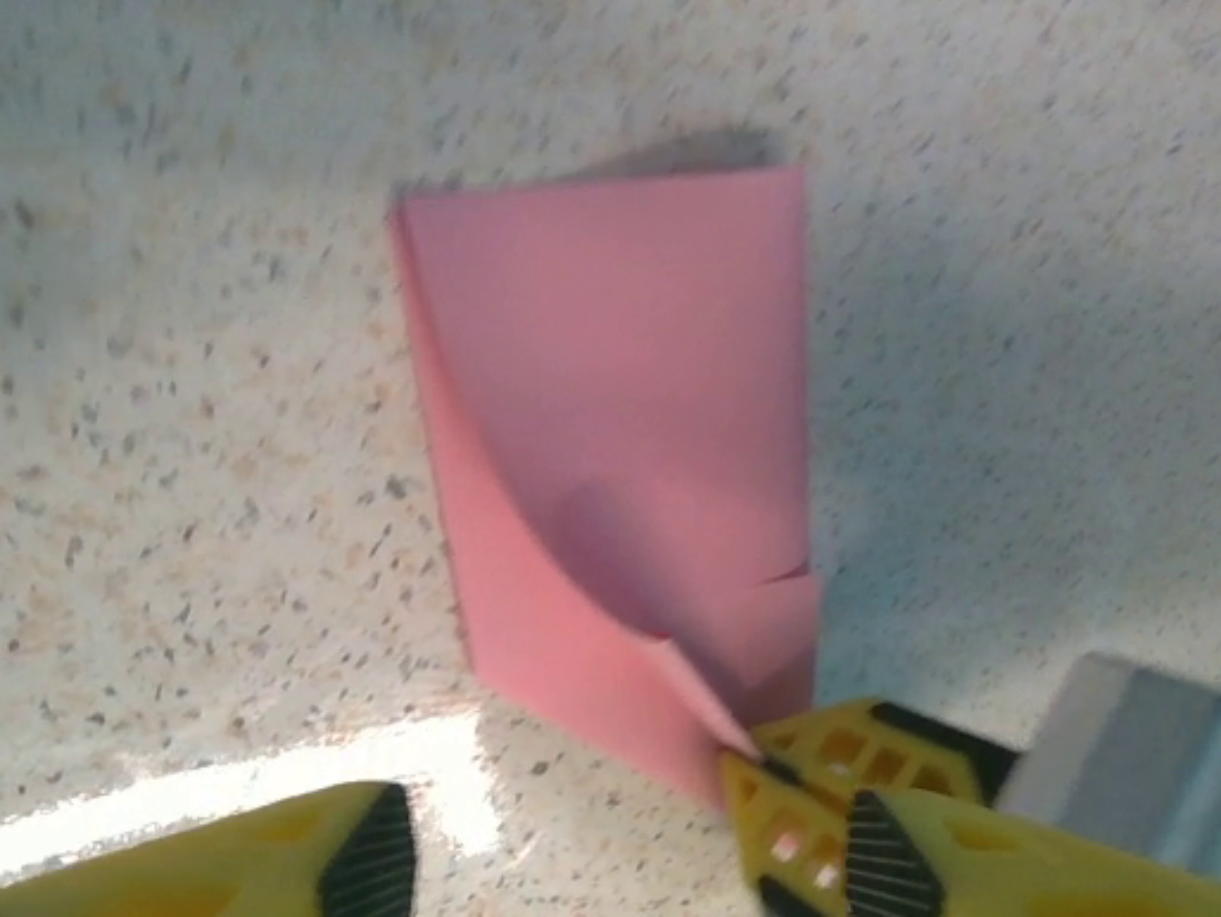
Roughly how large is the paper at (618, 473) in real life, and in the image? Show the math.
True span ≈ 13.3 cm
Edges: (597, 184), (641, 765)
Span in the image = sqrt((641 - 597)^2 + (765 - 184)^2) = 583 px
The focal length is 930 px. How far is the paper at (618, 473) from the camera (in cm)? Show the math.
Distance from the camera = focal length * true span / span in the image = 930 * 13.3 / 583 = 21.2 cm
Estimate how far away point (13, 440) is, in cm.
14.0
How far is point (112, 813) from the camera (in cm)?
15.8
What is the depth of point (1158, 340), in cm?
31.9
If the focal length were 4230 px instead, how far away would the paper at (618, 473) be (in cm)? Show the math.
Distance from the camera = focal length * true span / span in the image = 4230 * 13.3 / 583 = 96.5 cm
